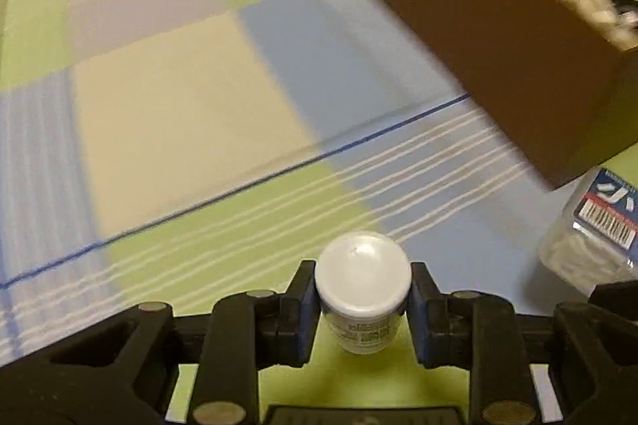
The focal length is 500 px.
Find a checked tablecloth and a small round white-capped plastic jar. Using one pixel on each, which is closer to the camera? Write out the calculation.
Checked tablecloth: at (135, 101), depth: about 32.0 cm
Small round white-capped plastic jar: at (363, 284), depth: about 13.0 cm
Compare the depths: 13.0 < 32.0
Answer: small round white-capped plastic jar
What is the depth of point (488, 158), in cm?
31.9
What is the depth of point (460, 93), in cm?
35.6
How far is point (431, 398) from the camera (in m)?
0.215
